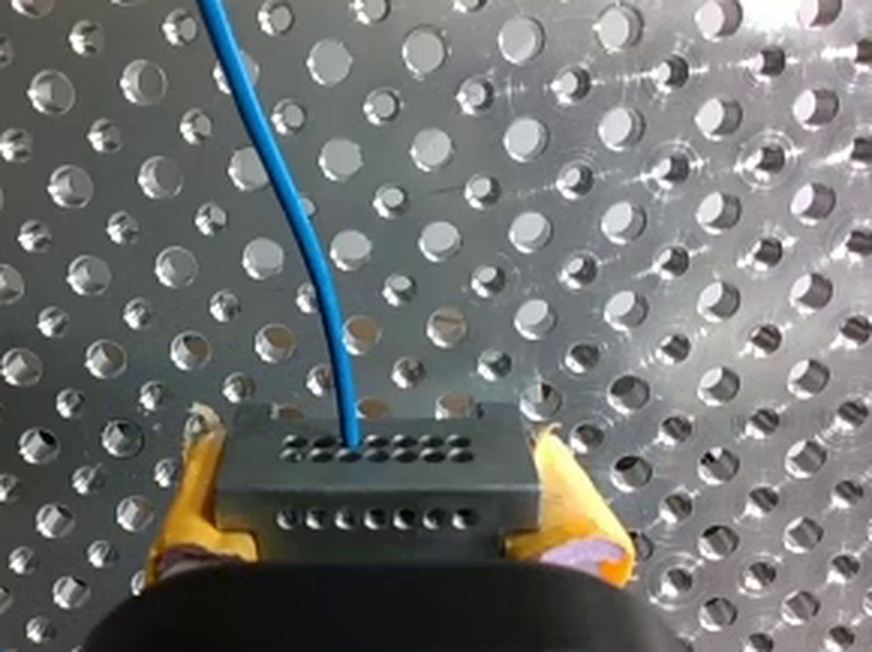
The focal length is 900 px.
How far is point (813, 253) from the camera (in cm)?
20.0
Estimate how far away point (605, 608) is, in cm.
8.1
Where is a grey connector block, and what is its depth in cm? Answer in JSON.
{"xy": [422, 497], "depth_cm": 11.4}
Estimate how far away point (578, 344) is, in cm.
20.9
